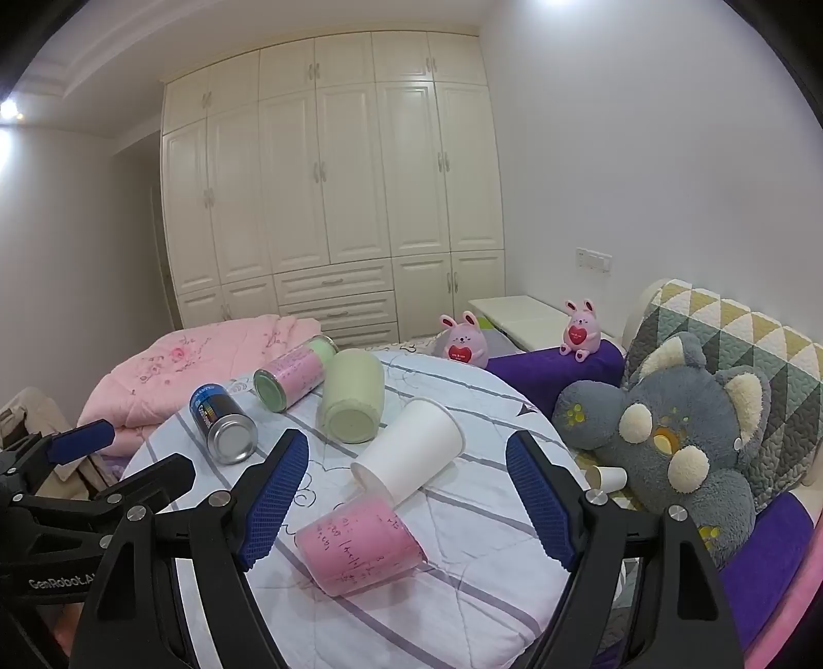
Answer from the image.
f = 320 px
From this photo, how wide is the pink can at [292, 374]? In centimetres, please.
6.2 centimetres

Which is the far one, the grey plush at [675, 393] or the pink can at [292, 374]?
the grey plush

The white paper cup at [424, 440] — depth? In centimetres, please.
26.0 centimetres

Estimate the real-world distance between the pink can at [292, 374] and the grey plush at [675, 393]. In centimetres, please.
73.4 centimetres

